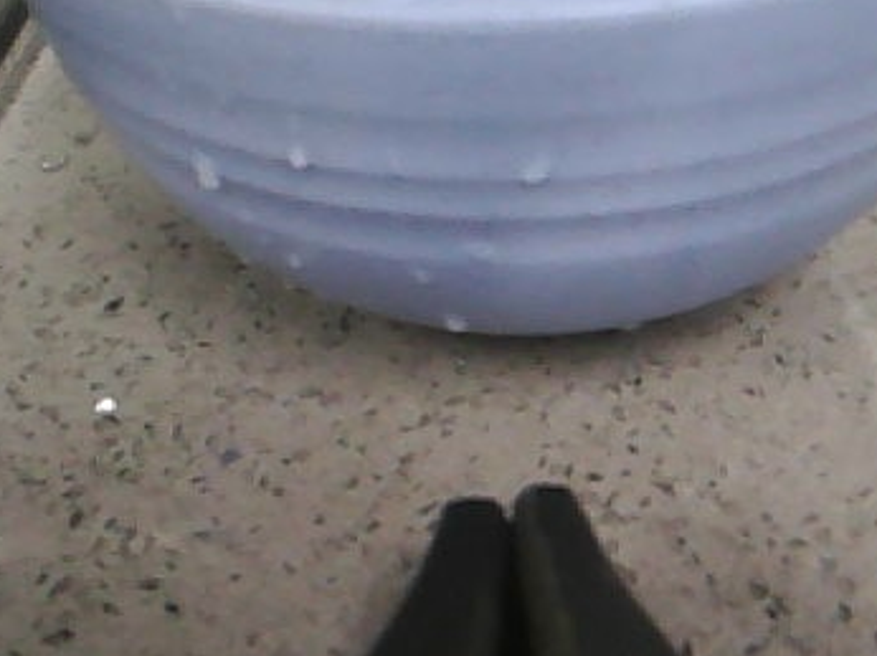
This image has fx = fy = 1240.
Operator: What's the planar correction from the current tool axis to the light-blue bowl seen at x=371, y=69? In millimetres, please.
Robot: I'd say 15 millimeters to the left and 45 millimeters up.
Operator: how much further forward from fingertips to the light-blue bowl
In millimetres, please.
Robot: The light-blue bowl: 20 millimeters.
